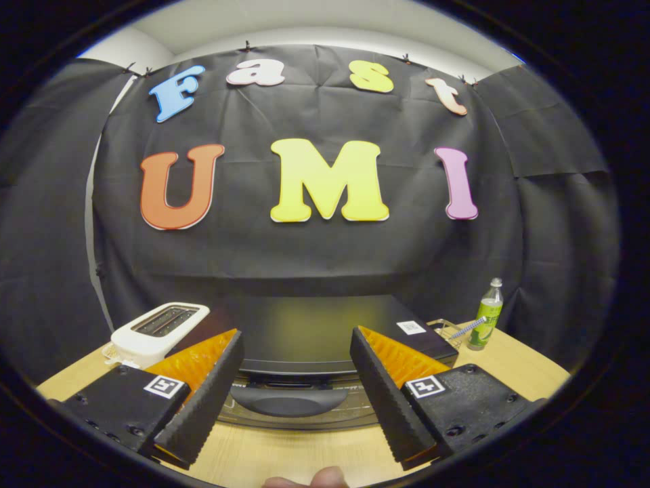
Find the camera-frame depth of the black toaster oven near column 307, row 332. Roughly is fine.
It's roughly 244 millimetres from the lens.
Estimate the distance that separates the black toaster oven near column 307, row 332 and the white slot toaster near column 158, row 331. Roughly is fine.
Straight line: 236 millimetres.
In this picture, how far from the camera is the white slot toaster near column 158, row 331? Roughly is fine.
Around 245 millimetres.
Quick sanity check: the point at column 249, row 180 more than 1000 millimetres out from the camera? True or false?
False.
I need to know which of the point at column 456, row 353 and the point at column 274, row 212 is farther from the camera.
The point at column 274, row 212 is further away.
